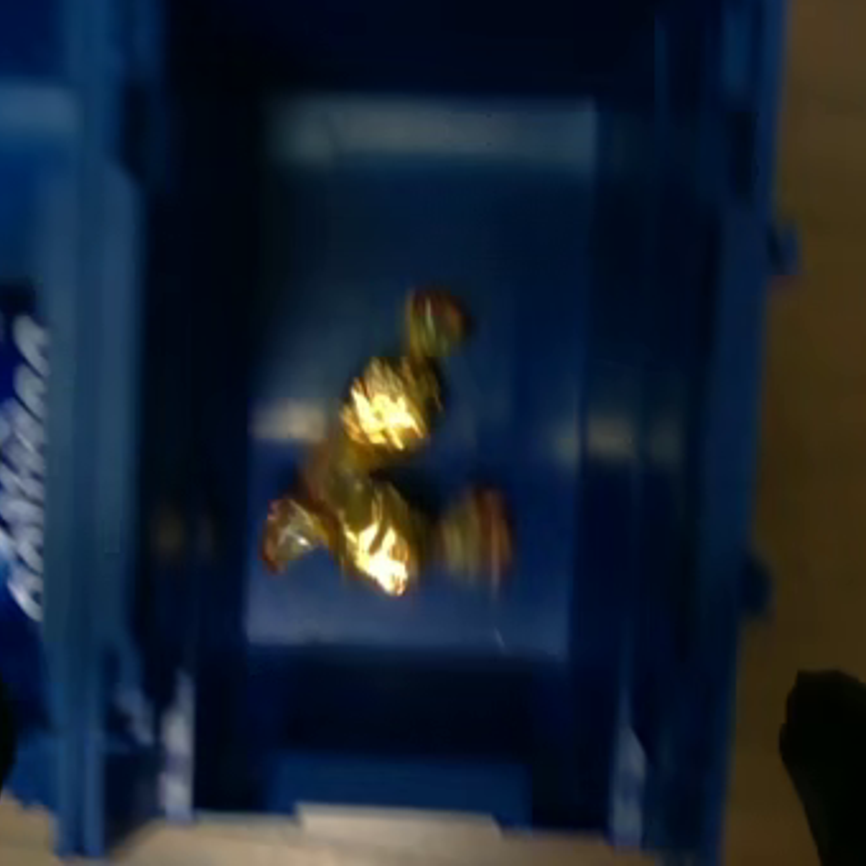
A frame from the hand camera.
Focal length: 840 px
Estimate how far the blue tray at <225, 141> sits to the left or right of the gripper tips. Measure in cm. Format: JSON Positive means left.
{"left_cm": 3.9}

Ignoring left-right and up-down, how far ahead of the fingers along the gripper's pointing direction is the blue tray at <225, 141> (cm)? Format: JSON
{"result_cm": 10.0}

